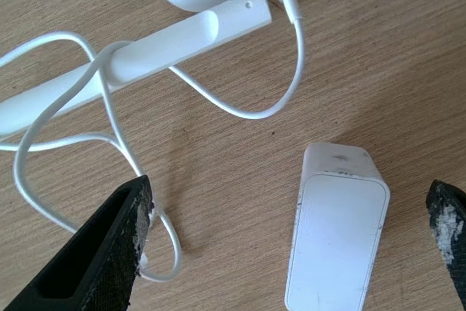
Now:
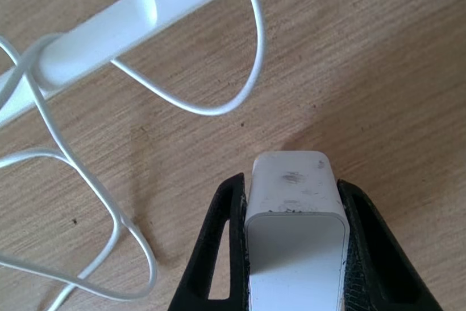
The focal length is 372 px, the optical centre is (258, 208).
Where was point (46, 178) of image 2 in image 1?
[89, 167]
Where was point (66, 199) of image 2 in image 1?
[104, 187]
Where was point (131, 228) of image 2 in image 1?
[162, 216]
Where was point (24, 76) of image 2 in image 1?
[98, 70]
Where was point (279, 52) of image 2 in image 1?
[310, 76]
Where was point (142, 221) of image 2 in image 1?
[173, 212]
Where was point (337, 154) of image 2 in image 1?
hidden
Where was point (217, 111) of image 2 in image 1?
[257, 116]
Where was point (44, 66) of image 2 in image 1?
[114, 65]
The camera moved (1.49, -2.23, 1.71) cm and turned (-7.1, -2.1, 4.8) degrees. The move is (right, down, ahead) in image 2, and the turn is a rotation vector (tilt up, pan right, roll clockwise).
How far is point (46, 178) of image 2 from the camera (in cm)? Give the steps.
Same point in image 1: (89, 167)
Lens distortion: small
With the camera's turn undone = (89, 167) rotated by (7.1, 2.1, -4.8) degrees = (97, 134)
Disparity in x = 97 - 46 = 51 px
Pixels from centre = 97 - 258 = -161 px
Depth = (focal length * move right - pixels from centre * move ahead) / disparity = (372 * 1.49 - (-161) * 1.71) / 51 = (554.28 - (-275.31)) / 51 = 829.59 / 51 = 16.3 cm
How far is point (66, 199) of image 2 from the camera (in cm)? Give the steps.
Same point in image 1: (104, 187)
Lens distortion: small
With the camera's turn undone = (104, 187) rotated by (7.1, 2.1, -4.8) degrees = (115, 153)
Disparity in x = 115 - 66 = 49 px
Pixels from centre = 115 - 258 = -143 px
Depth = (focal length * move right - pixels from centre * move ahead) / disparity = (372 * 1.49 - (-143) * 1.71) / 49 = (554.28 - (-244.53)) / 49 = 798.81 / 49 = 16.3 cm
